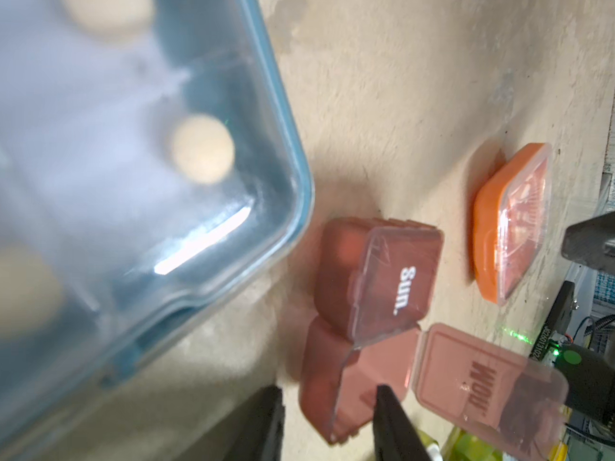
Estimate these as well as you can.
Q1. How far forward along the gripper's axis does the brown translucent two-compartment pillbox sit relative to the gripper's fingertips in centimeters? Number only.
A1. 0.8

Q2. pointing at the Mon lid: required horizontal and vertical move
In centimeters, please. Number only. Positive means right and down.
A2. [4.8, -0.1]

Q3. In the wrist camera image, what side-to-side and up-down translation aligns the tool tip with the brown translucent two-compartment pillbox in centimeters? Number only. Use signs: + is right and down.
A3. [1.3, -3.9]

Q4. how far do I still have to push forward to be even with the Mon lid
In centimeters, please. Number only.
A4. 0.6

